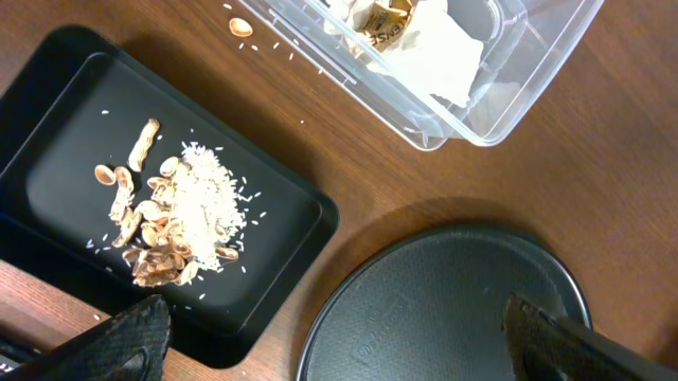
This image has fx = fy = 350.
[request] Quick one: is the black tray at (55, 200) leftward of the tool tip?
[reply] Yes.
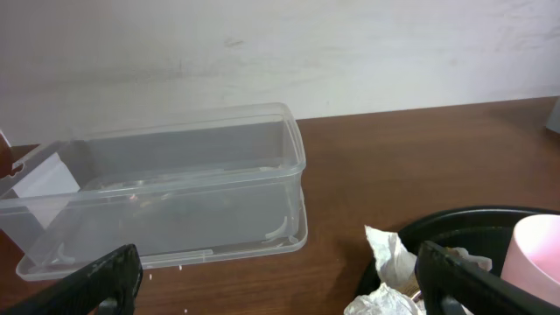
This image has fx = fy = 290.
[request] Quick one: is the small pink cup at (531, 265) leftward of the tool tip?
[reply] No.
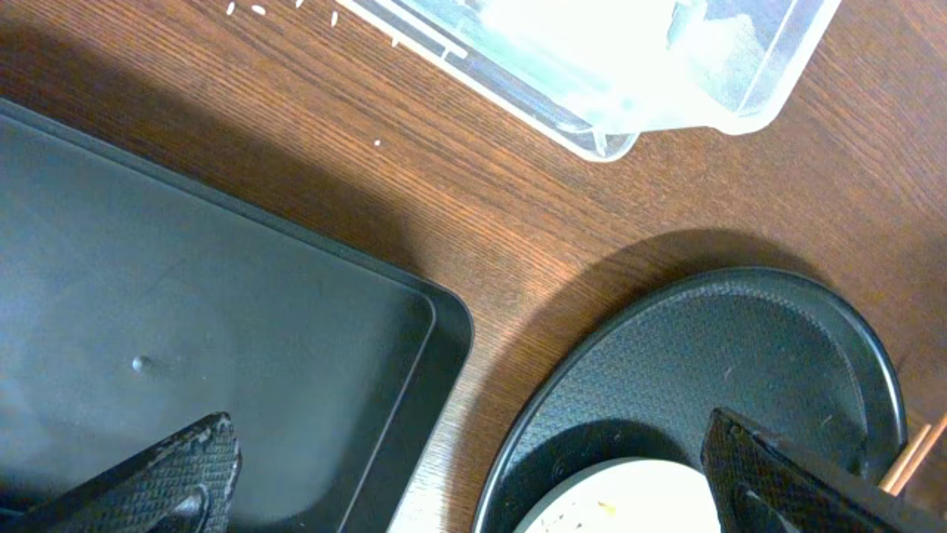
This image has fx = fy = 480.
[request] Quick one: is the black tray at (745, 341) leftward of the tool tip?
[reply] No.
